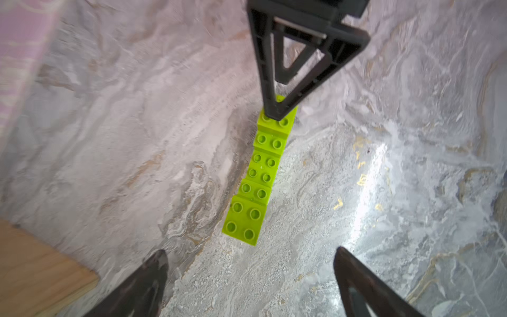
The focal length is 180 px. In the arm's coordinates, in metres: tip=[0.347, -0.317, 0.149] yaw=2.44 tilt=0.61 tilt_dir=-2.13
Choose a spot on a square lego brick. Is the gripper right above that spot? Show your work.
Square lego brick: pixel (247, 213)
Going straight down, the gripper lands at: (258, 226)
Gap right in the picture ~ -0.011 m
Gap up in the picture ~ 0.012 m
Picture right, in the arm's axes = (cos(yaw), sin(yaw)) = (cos(2.44), sin(2.44)) = (-0.764, 0.645)
Picture up, in the arm's axes = (-sin(yaw), cos(yaw)) = (-0.645, -0.764)
Move = gap right * picture right + gap up * picture up = -0.011 * (-0.764, 0.645) + 0.012 * (-0.645, -0.764) = (0.001, -0.016) m
Goal = tip + move = (0.347, -0.317) + (0.001, -0.016) = (0.348, -0.333) m
Distance to move = sqrt(0.001**2 + (-0.016)**2) = 0.016 m
Lined up (within 0.02 m)? 0.016 < 0.02, so yes
